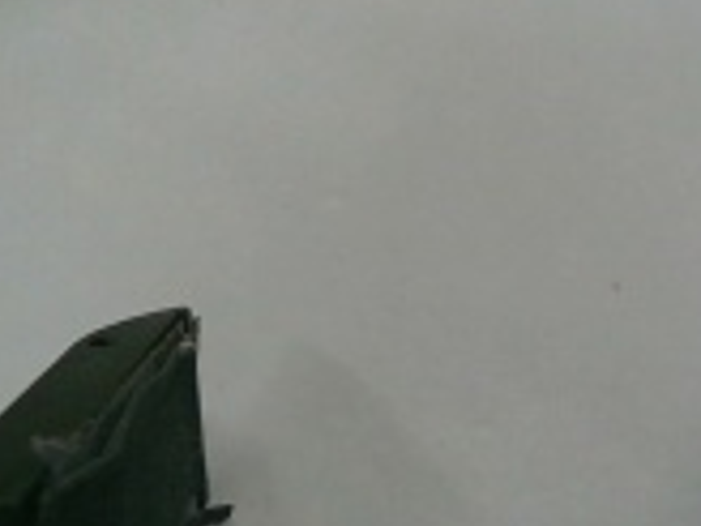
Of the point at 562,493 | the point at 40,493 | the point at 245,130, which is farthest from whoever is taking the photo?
the point at 245,130

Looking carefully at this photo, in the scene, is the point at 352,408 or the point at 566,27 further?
the point at 566,27

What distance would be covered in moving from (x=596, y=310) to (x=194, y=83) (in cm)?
6.7

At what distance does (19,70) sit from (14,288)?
0.04m

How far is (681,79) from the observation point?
13.2 cm

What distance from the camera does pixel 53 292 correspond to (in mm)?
123

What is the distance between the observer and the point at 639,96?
131 mm

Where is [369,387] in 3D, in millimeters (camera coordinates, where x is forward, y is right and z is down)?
(111, 3, 15)

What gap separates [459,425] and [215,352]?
3.1 centimetres

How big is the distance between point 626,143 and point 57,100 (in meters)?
0.08

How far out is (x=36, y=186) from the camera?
0.13 metres

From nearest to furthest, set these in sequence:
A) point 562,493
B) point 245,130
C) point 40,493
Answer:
point 40,493 → point 562,493 → point 245,130

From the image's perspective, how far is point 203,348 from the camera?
0.12 m

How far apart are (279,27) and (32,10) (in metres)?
0.04

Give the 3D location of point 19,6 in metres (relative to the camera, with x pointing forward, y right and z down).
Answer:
(0.152, -0.050, -0.039)

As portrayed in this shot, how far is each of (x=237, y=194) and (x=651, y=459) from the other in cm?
6.4

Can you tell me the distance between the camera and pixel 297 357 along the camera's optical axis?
0.11m

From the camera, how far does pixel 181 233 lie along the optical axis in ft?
0.41

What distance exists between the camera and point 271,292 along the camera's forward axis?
0.12 metres

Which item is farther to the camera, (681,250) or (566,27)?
(566,27)

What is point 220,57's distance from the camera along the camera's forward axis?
0.14 m

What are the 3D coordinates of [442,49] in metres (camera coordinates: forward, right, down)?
(0.139, 0.014, -0.031)

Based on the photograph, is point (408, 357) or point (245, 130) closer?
point (408, 357)
